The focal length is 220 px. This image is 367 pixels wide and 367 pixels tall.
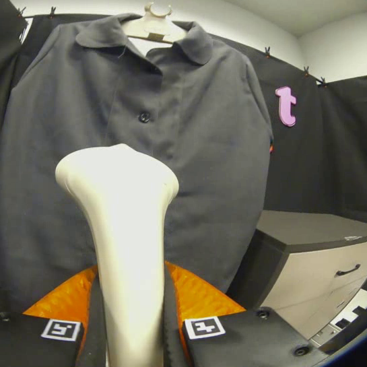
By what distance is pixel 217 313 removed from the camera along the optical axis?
84mm

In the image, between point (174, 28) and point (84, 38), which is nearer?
point (84, 38)

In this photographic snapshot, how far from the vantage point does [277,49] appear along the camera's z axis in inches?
72.51

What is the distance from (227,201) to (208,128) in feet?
0.443

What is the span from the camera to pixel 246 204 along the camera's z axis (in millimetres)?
348

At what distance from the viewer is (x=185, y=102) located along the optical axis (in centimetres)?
33.2

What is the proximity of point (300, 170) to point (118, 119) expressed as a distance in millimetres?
1308

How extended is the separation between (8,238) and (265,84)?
4.730 feet

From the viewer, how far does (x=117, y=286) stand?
0.098 meters

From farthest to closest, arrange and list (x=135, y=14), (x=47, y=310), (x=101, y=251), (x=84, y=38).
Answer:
(x=135, y=14) > (x=84, y=38) > (x=101, y=251) > (x=47, y=310)

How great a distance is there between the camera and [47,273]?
24.1 centimetres

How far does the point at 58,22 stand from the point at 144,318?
4.769 ft

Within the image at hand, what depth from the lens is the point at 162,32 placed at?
0.330 metres

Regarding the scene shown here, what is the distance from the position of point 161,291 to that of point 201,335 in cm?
4.6

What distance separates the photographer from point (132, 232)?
117 millimetres

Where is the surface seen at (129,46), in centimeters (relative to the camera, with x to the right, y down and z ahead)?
(-7.4, -25.9, 28.7)

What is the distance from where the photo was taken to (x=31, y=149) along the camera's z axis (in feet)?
0.787

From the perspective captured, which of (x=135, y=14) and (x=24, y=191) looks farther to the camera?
(x=135, y=14)

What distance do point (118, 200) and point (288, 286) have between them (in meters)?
0.369

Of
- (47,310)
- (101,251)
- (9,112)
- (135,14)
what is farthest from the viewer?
(135,14)

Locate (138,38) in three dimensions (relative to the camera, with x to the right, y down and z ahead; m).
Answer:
(-0.067, -0.315, 0.327)

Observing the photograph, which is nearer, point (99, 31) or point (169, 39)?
point (99, 31)

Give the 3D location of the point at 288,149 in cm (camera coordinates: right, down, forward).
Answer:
(65.8, -22.7, 123.9)
